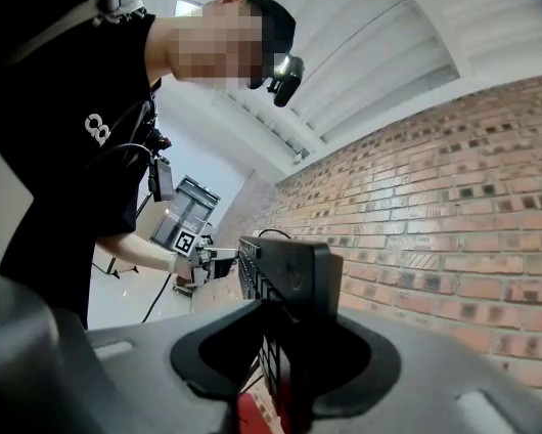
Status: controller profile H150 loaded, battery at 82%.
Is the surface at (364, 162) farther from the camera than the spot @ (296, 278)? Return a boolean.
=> True
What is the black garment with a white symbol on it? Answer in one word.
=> Shirt
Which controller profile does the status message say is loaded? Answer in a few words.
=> H150
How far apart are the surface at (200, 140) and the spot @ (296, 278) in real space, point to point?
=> 697 cm
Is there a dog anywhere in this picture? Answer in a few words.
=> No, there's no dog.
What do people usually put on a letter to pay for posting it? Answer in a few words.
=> A postage stamp
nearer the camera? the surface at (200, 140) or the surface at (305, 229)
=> The surface at (305, 229)
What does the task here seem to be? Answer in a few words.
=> Handling a dark object with grippers
